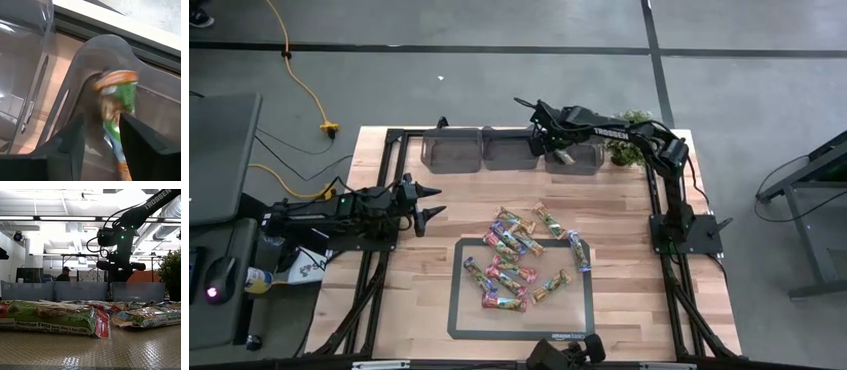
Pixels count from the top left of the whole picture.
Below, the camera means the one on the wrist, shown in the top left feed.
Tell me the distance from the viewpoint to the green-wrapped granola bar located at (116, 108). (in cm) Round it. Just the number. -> 14
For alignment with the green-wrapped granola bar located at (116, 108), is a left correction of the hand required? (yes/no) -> No
